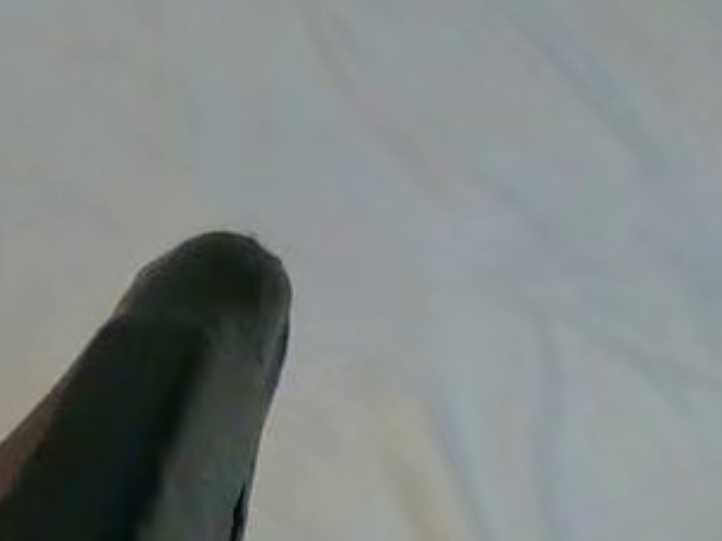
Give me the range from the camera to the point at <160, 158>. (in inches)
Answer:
16.4
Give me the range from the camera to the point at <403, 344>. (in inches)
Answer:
12.7
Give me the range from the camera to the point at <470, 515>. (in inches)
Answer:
10.6
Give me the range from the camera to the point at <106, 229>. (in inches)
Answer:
14.8
